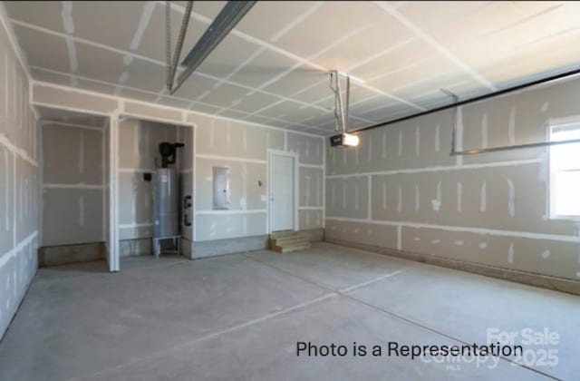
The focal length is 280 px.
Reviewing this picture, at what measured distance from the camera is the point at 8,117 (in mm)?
2723

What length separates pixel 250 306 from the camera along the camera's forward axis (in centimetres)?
319

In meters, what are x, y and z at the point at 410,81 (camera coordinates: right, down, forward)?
(1.63, -1.48, 3.75)

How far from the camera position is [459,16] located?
238cm

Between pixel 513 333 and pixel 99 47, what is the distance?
4.99 m

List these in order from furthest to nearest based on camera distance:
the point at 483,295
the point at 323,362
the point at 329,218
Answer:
the point at 329,218, the point at 483,295, the point at 323,362

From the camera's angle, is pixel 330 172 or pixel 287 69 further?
pixel 330 172

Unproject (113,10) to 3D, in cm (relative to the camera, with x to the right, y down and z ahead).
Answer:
(-146, -149, 229)

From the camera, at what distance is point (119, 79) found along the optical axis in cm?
374

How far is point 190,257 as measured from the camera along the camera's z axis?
17.7ft

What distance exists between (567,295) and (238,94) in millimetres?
5266

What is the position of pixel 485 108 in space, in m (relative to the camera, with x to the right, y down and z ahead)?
(3.15, -1.32, 4.46)

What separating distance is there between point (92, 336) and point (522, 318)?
13.9ft

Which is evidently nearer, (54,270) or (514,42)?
(514,42)

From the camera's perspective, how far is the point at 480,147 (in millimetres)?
4520

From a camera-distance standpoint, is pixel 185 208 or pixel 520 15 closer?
pixel 520 15

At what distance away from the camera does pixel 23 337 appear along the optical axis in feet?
8.07

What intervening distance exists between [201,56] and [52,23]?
1276 mm

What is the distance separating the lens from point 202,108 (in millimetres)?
5055

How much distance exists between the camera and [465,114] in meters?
4.70

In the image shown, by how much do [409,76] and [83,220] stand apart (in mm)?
6176

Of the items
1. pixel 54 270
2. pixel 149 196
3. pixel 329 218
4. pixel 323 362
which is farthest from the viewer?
pixel 329 218

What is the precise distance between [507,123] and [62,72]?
6.27 metres
